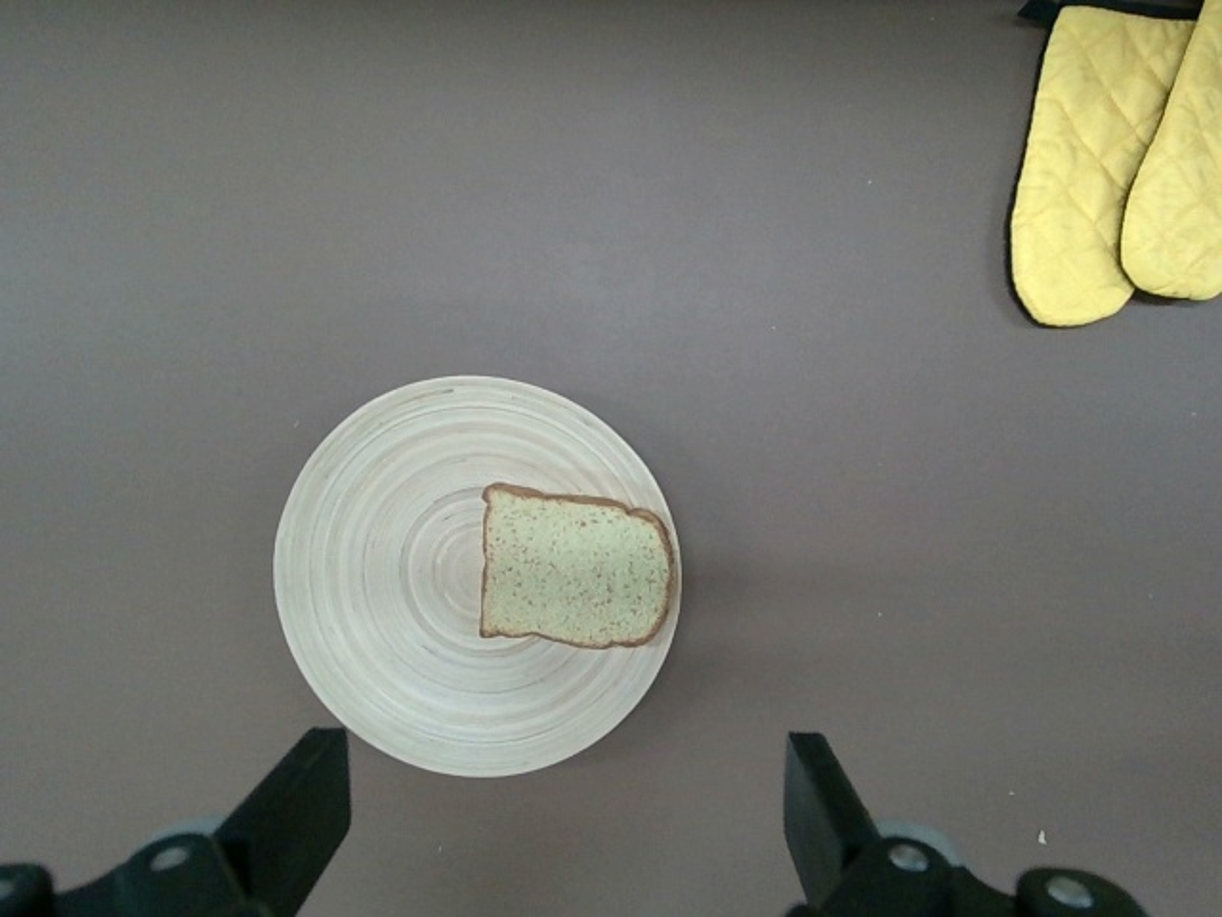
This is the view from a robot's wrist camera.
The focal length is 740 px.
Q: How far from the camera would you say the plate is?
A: 56.2 cm
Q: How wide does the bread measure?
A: 14.2 cm
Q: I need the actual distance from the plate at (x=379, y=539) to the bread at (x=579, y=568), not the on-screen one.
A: 15.8 cm
